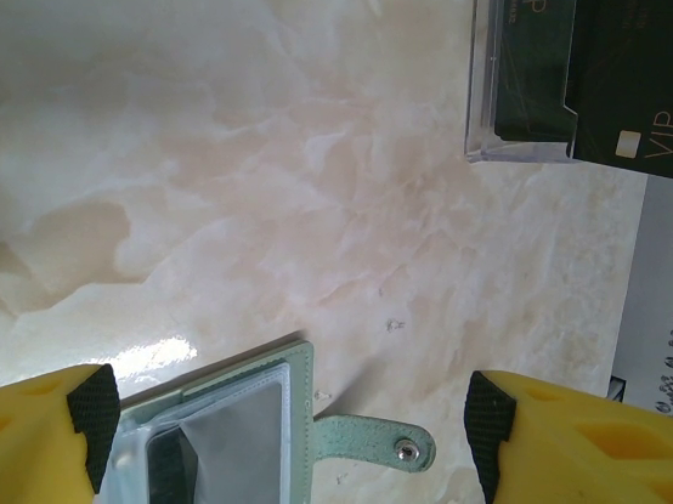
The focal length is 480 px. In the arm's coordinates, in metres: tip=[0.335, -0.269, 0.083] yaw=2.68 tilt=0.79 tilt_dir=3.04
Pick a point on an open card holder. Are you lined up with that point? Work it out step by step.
Open card holder: pixel (237, 432)
Spot straight below the gripper: (136, 298)
Offset right in the picture ≈ 0.028 m
Offset up in the picture ≈ -0.054 m
Picture right, in the arm's axes = (cos(yaw), sin(yaw)) = (cos(2.68), sin(2.68)) = (-0.895, 0.445)
Picture up, in the arm's axes = (-sin(yaw), cos(yaw)) = (-0.445, -0.895)
Move = offset right × picture right + offset up × picture up = 0.028 × (-0.895, 0.445) + (-0.054) × (-0.445, -0.895) = (-0.001, 0.061) m
Goal = tip + move = (0.335, -0.269) + (-0.001, 0.061) = (0.334, -0.208) m
Distance to move = √((-0.001)² + 0.061²) = 0.061 m
Lined up (within 0.02 m)? 0.061 ≥ 0.02, so no
